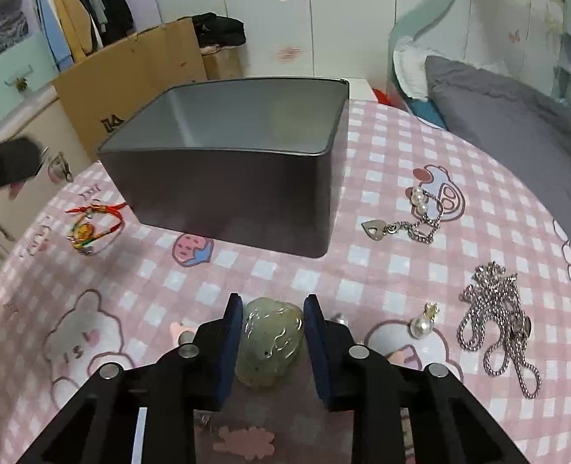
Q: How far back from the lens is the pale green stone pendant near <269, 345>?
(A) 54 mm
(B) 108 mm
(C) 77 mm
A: B
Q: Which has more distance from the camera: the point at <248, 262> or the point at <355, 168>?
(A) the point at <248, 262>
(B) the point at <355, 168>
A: B
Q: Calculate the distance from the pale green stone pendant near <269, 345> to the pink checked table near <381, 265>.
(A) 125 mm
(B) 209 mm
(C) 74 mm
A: C
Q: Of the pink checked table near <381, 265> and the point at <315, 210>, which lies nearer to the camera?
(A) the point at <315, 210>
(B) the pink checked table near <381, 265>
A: A
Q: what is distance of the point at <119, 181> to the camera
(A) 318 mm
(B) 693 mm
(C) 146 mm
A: C
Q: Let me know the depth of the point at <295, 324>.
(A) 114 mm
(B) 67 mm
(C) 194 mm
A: A
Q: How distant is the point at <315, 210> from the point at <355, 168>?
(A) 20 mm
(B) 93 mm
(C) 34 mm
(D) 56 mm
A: B
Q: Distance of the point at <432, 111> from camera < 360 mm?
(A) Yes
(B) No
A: B
